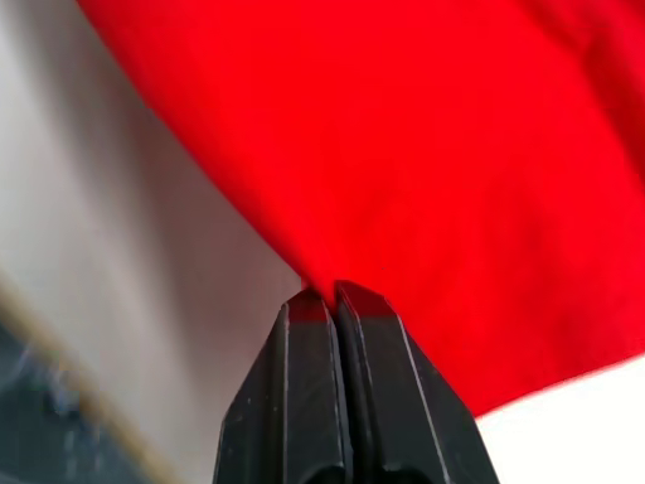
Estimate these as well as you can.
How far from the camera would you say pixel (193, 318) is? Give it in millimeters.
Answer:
135 mm
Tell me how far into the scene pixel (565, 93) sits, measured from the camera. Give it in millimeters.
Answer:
184 mm
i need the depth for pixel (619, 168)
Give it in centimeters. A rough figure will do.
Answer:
18 cm
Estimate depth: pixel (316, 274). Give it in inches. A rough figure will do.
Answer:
4 in
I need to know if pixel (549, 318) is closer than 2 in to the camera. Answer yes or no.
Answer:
No
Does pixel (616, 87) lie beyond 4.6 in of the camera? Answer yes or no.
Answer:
Yes
